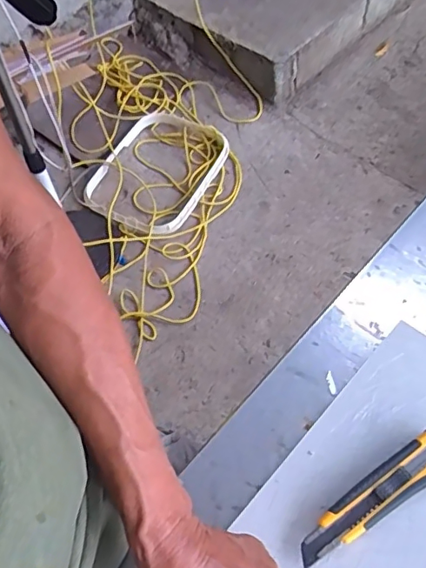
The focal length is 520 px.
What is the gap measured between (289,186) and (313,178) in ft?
0.288

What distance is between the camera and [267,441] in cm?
45.4

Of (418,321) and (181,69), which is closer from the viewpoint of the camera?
(418,321)

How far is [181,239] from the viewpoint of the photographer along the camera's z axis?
1511mm

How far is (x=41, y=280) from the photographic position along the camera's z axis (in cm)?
32.9

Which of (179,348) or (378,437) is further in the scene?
(179,348)

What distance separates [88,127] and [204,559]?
1563mm

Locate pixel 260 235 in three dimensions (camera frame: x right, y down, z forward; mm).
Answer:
(140, -142, 1533)

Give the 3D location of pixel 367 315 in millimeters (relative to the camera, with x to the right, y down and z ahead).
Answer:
(155, 32, 515)

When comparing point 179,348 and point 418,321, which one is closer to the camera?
point 418,321

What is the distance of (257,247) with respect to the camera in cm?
150.8

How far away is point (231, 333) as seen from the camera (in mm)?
1363

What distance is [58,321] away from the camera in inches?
13.13

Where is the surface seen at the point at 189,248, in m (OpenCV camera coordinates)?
(-0.069, -0.102, 1.505)

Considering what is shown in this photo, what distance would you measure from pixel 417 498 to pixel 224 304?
1050 mm

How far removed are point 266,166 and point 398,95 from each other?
1.865 feet

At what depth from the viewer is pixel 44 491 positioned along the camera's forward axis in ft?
0.883

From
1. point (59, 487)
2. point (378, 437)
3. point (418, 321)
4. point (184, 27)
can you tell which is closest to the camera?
point (59, 487)

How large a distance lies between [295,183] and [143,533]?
1431 millimetres

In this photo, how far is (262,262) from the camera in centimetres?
148.2

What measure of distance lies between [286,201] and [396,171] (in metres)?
0.356

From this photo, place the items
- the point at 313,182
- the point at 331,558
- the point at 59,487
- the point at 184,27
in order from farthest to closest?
the point at 184,27
the point at 313,182
the point at 331,558
the point at 59,487

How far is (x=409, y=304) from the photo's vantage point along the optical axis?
1.707 ft
